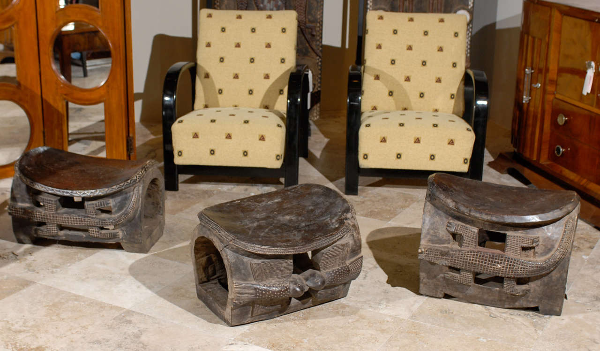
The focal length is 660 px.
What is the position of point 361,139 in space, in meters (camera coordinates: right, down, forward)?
(0.32, -0.19, 3.43)

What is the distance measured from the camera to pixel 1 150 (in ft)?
12.4

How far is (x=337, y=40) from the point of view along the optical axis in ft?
17.5

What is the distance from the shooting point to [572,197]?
7.51ft

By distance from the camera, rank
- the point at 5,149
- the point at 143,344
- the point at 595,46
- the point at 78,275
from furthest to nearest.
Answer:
the point at 5,149
the point at 595,46
the point at 78,275
the point at 143,344

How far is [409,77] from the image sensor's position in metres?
3.84

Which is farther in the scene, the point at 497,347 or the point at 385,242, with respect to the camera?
the point at 385,242

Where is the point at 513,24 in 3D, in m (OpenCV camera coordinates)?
(1.57, -1.10, 4.82)

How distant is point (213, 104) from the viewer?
388cm

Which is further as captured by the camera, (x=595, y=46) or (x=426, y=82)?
(x=426, y=82)

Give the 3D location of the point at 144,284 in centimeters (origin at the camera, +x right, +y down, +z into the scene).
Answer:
(-59, 41, 250)

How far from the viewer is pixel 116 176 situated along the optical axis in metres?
2.73

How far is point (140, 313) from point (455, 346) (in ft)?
3.51

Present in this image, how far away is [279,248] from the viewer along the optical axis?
2.08 meters

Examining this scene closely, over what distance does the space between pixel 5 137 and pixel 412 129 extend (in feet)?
7.46

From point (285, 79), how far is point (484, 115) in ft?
3.81

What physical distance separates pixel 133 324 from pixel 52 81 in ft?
6.31

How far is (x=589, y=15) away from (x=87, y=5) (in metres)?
2.58

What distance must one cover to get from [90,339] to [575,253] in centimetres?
202

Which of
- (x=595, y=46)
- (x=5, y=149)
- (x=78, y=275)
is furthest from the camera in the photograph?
(x=5, y=149)

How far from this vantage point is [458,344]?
2117 millimetres

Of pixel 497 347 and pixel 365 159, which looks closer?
pixel 497 347

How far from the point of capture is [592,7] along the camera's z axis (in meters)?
3.25
